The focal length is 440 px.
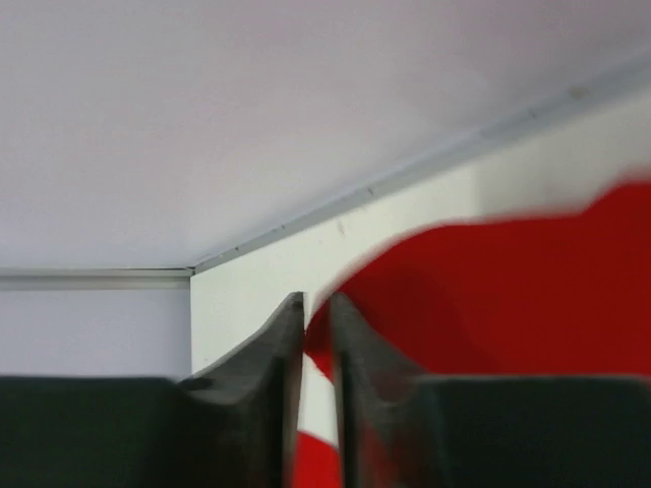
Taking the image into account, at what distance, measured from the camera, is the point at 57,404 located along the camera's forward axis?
32 mm

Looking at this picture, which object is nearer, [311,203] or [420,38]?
[420,38]

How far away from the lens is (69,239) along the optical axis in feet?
1.481

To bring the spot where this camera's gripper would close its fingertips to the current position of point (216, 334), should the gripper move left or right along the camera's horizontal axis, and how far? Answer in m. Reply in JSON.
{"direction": "left", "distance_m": 0.146}

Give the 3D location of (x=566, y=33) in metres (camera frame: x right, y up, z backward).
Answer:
(0.090, 0.079, -0.164)

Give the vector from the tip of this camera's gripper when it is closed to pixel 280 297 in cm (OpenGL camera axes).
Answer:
(-4.3, -3.4, -29.3)

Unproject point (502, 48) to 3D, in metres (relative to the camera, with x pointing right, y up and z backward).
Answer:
(0.069, 0.076, -0.171)

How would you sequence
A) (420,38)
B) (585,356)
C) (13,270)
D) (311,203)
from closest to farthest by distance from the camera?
(420,38) → (585,356) → (311,203) → (13,270)

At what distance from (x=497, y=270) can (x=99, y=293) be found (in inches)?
25.70

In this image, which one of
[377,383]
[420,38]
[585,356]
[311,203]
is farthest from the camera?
[311,203]

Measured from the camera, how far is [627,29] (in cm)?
16.5

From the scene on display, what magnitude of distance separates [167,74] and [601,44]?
17.1 centimetres

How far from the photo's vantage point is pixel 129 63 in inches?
6.45

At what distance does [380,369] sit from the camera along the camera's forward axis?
0.082 meters

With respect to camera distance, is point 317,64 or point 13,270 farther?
point 13,270

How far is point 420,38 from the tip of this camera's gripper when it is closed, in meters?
0.103

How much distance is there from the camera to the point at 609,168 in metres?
0.188

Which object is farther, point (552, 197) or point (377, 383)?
point (552, 197)

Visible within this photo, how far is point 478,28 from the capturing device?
158 mm

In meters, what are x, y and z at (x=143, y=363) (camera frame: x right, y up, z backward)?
(-0.296, -0.195, -0.708)

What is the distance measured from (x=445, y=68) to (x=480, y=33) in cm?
2.4

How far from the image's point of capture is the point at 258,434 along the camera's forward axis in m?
0.053

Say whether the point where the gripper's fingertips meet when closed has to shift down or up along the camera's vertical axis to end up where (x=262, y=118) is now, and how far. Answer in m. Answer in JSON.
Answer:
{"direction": "up", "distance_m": 0.081}

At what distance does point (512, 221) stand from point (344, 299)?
0.126m

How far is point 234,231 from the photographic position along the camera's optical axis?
470 mm

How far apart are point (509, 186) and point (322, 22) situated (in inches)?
5.23

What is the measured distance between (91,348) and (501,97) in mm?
682
